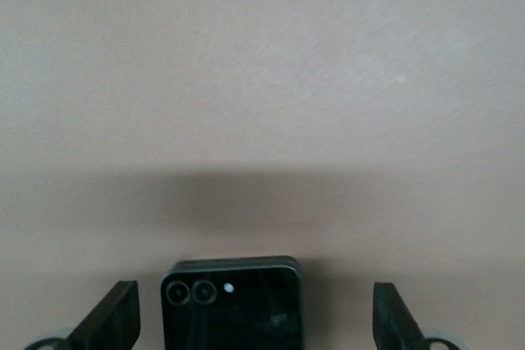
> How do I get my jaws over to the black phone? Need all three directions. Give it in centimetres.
left by 1 centimeter, then down by 2 centimeters, then forward by 2 centimeters
